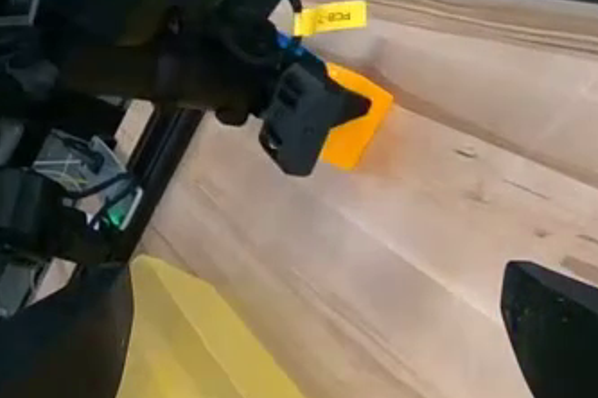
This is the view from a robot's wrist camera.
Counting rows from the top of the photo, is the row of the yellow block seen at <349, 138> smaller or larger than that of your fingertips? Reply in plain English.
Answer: The row number is smaller for the yellow block seen at <349, 138>.
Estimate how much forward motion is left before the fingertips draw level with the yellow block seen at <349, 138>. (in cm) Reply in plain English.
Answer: The yellow block seen at <349, 138> lies ahead of the gripper tips, along the gripper axis, by 30.9 cm.
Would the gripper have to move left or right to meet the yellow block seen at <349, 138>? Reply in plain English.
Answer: With respect to the fingers, the yellow block seen at <349, 138> is located on the right.
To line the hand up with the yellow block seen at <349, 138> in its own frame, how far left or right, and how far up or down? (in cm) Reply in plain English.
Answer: The alignment correction needed for the yellow block seen at <349, 138> in the gripper's own frame is 4.5 cm right and 6.0 cm down.
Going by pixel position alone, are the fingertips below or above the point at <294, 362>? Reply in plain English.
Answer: In the image, the fingertips are above the point at <294, 362>.
